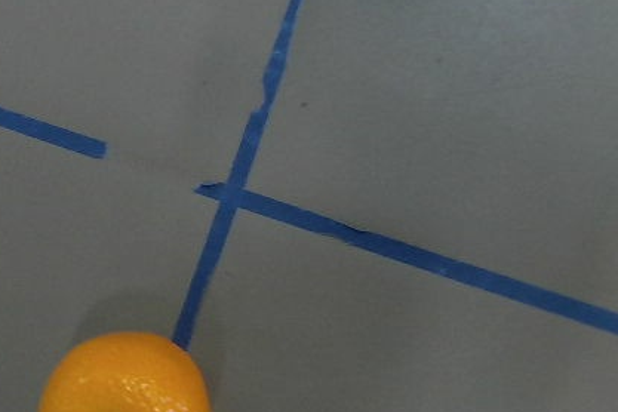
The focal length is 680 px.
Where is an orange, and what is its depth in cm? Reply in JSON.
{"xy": [123, 406], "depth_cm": 28.9}
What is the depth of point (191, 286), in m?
0.349
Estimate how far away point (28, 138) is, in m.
0.370
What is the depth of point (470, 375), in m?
0.330
